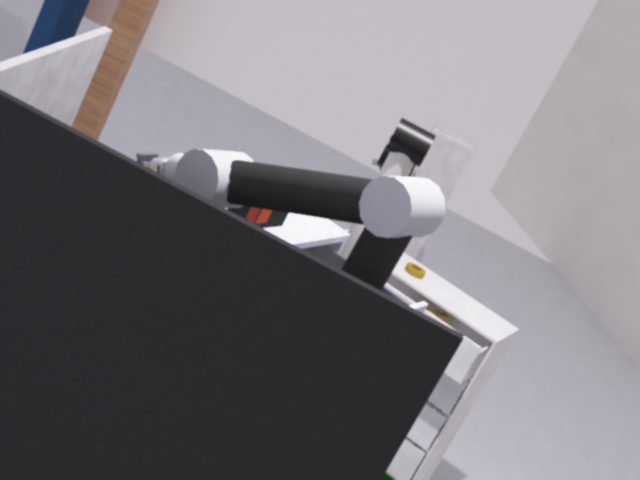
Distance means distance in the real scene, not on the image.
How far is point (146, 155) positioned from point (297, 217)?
0.450 metres

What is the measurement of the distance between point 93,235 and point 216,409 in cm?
33.8

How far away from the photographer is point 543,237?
284.62 inches

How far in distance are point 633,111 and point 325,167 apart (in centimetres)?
173.0

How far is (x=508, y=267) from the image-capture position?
21.703ft

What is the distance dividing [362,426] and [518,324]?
4011 mm

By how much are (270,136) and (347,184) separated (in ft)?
15.696

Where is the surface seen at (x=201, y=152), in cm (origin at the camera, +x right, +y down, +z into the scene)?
(-19.4, -14.4, 203.8)

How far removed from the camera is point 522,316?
599.5 centimetres

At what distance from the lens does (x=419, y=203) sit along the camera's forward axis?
1926mm

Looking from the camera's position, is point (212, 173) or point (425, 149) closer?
point (212, 173)

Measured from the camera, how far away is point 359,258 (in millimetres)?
1981

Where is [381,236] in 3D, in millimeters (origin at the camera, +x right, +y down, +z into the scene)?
(96, -5, 1937)

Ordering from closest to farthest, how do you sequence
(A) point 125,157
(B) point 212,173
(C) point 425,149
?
(A) point 125,157
(B) point 212,173
(C) point 425,149

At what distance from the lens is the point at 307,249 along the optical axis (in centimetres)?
264.1

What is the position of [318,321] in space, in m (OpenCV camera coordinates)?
(-0.002, 0.125, 1.911)

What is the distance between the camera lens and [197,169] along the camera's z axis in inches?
80.43

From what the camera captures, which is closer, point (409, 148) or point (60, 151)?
point (60, 151)

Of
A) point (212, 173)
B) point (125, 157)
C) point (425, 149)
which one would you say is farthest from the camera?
point (425, 149)

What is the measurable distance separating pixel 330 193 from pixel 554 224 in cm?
536.1

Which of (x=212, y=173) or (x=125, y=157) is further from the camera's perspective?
(x=212, y=173)

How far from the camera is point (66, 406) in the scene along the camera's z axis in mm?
2024

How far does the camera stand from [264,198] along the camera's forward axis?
6.640 feet
